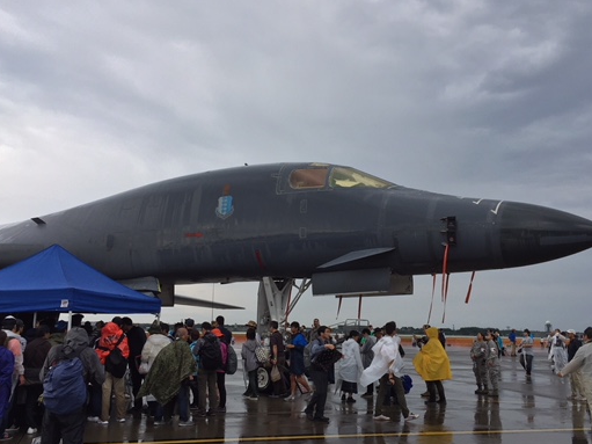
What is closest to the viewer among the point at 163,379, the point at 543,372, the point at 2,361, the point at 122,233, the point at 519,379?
the point at 2,361

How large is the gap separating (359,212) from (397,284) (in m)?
1.63

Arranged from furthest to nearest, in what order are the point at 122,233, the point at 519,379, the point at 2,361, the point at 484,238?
the point at 519,379, the point at 122,233, the point at 484,238, the point at 2,361

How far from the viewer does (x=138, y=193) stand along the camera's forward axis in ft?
46.1

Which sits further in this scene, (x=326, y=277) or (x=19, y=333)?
(x=326, y=277)

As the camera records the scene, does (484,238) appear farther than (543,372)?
No

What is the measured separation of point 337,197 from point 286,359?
3.74 metres

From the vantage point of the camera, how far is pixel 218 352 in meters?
9.67

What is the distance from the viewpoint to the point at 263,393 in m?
12.7

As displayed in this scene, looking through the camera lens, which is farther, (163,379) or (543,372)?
(543,372)

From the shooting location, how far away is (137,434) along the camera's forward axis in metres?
7.94

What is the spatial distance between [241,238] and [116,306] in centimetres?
302

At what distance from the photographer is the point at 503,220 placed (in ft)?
33.2

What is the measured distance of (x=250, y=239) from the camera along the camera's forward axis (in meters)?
12.1

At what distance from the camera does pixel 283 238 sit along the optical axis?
1183 centimetres

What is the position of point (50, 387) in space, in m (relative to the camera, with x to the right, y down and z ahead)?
(-2.01, 1.36, 4.93)

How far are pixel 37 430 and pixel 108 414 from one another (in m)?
0.99

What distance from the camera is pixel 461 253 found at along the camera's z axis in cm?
1039

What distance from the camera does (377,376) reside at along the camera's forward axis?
30.4ft

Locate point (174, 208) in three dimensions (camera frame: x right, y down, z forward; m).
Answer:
(-2.64, -0.30, 13.16)

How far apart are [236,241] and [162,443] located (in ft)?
18.0

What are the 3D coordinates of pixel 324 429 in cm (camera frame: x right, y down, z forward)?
(40, 287, 831)

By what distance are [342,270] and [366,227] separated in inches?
36.6
